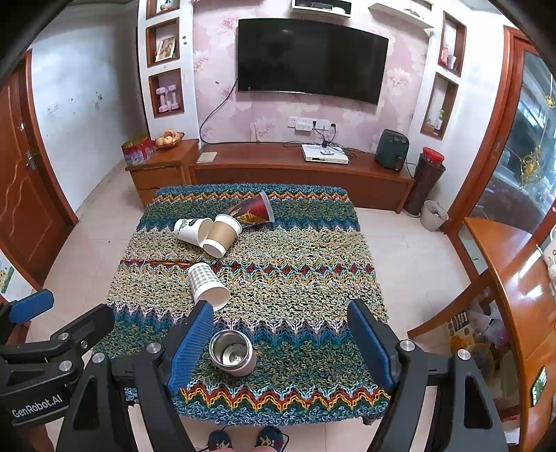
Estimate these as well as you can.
> Tell me which of point (177, 98) and point (132, 124) sits nearer to the lens.
Point (177, 98)
> How much is the distance from point (177, 98) to point (207, 140)?
0.49 m
> How far off is point (453, 232) from whoever took this picture?
1.52 m
> From this vantage point, how far off is point (207, 140)?
1.63 m
